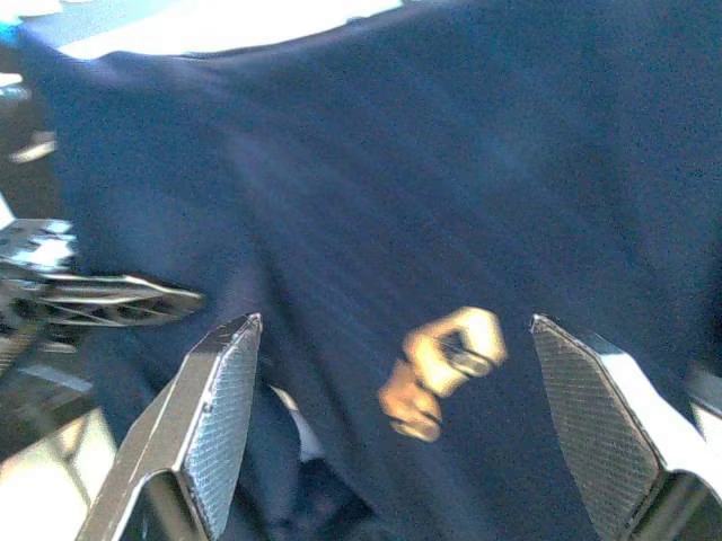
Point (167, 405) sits 76 millimetres from the camera.
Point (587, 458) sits 84 millimetres from the camera.
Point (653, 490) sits 67 millimetres from the camera.
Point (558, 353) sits 97 millimetres from the camera.
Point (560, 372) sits 98 millimetres from the camera.
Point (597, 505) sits 81 millimetres from the camera.
